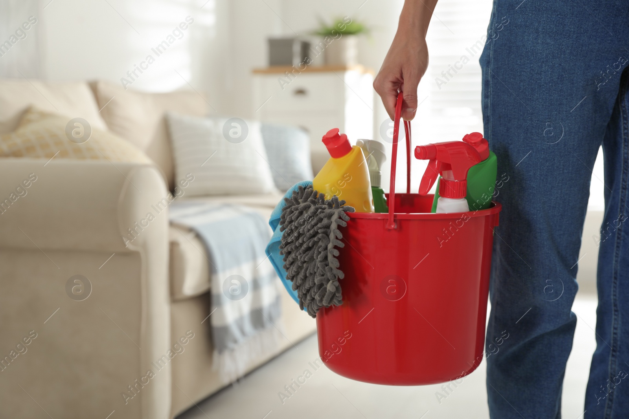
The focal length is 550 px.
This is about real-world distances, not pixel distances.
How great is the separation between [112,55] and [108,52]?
0.03 m

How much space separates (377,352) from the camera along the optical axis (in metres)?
0.65

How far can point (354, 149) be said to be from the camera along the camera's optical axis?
67 centimetres

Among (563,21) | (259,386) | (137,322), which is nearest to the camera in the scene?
(563,21)

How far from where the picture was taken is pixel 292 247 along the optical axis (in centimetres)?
65

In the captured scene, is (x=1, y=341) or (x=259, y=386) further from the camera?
(x=259, y=386)

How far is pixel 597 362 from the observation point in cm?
75

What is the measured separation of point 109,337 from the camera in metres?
1.11

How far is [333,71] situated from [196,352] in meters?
1.81

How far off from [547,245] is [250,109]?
2626 mm

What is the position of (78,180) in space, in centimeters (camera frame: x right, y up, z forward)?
(-45, 6, 104)

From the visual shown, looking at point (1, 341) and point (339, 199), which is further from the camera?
point (1, 341)

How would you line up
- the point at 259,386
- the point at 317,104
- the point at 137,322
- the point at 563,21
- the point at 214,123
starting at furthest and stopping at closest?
1. the point at 317,104
2. the point at 214,123
3. the point at 259,386
4. the point at 137,322
5. the point at 563,21

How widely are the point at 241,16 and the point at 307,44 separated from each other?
1.88 ft

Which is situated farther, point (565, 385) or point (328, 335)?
point (565, 385)

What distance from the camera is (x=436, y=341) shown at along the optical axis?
64 cm

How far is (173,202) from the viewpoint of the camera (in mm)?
1653

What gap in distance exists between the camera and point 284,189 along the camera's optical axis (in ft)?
6.66

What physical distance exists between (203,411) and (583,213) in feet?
3.24

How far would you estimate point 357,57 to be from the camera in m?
3.06

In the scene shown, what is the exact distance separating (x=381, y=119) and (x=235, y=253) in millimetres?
1892

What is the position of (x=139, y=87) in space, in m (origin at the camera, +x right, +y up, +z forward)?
(-0.77, 0.54, 2.41)

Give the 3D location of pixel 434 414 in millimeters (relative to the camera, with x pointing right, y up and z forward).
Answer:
(282, -481, 1281)
